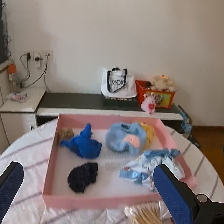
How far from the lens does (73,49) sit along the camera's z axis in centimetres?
122.2

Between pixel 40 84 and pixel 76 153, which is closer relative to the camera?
pixel 76 153

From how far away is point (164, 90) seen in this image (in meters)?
1.352

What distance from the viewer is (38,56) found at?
3.923 ft

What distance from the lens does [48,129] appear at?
427 millimetres

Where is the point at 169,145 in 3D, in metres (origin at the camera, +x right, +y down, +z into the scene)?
(0.154, 0.085, 0.390)

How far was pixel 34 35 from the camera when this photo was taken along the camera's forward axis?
1.097 m

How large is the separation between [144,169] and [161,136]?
6.43 inches

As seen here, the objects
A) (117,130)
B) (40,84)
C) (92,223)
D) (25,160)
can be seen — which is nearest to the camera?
(92,223)

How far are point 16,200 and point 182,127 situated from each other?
147.4cm

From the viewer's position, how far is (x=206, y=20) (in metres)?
1.195

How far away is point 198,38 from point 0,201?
1752mm

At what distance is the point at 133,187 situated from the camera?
30.3 cm

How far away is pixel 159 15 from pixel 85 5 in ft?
2.077

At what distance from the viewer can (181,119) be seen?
1318mm

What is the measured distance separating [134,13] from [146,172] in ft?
4.159

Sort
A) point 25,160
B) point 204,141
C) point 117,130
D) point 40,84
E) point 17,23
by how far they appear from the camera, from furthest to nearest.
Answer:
point 204,141
point 40,84
point 17,23
point 117,130
point 25,160

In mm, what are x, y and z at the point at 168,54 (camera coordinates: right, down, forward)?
(549, -546, 1359)

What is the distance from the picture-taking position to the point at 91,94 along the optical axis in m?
1.461

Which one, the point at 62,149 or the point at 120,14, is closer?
the point at 62,149

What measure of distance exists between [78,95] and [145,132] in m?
1.105

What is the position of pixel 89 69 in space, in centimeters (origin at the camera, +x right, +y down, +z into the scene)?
(-19.3, -37.2, 133.7)

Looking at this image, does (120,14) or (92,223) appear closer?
(92,223)
